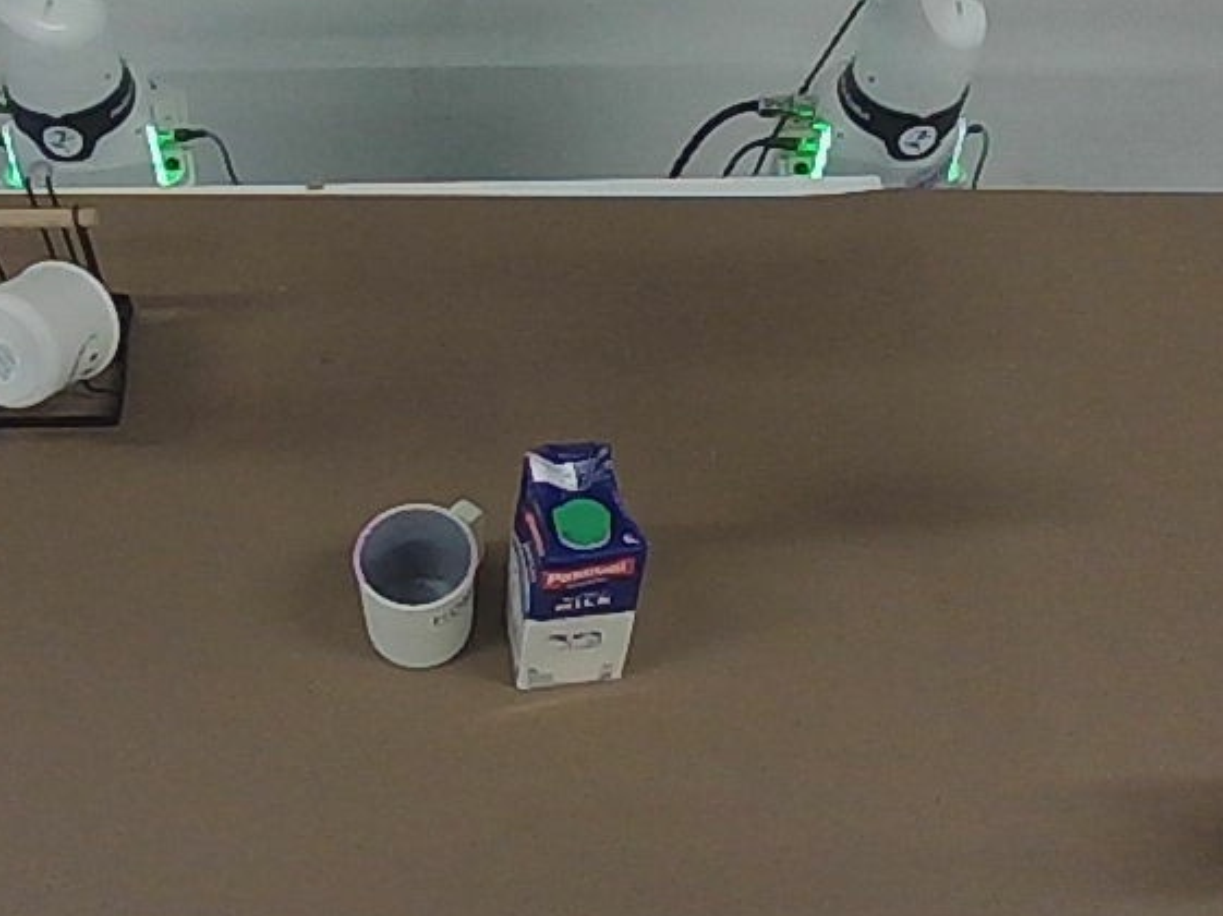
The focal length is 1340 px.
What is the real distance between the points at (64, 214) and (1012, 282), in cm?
91.1
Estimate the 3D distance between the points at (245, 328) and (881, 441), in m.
0.543
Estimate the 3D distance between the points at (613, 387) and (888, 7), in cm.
44.5
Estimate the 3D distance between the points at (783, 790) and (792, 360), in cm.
38.6
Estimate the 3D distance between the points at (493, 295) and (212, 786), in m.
0.490
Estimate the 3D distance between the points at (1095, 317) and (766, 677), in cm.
47.5
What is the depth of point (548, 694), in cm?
94.7
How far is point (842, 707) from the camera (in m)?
0.952
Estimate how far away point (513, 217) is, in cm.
123.7
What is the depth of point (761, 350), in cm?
114.6
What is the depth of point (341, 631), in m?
0.975
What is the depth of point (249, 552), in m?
1.016
